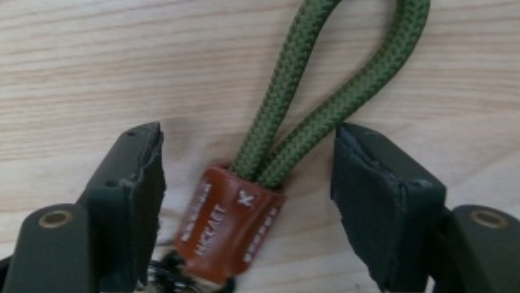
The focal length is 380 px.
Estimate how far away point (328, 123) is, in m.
0.086
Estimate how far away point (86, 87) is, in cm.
10.9
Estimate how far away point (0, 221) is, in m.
0.130
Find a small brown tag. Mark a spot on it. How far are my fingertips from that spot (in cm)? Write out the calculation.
Where the fingertips would meet: at (247, 152), depth: about 11.2 cm
Small brown tag: at (229, 218), depth: about 10.5 cm
Ahead = object depth - fingertip depth = 10.5 - 11.2 = -0.7 cm
Right of the fingertips: about -0.5 cm
Down from the fingertips: about 1.8 cm
Total distance = sqrt(ahead^2 + right^2 + down^2) = sqrt((-0.7)^2 + (-0.5)^2 + 1.8^2) = 2.0 cm
